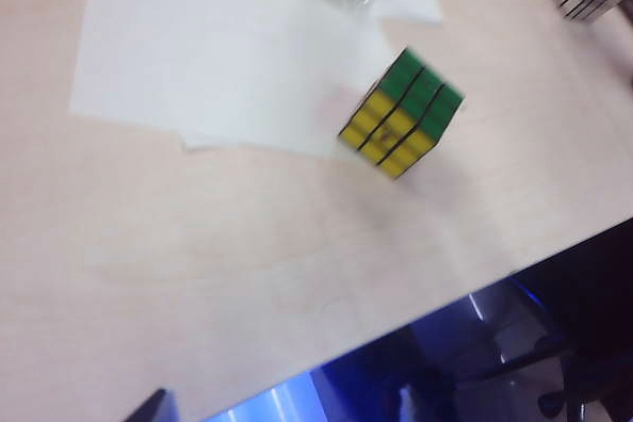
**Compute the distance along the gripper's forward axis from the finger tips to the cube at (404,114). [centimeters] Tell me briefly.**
About 25.0 centimeters.

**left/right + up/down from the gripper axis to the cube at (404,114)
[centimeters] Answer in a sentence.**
Go 5.6 centimeters right and 2.6 centimeters down.

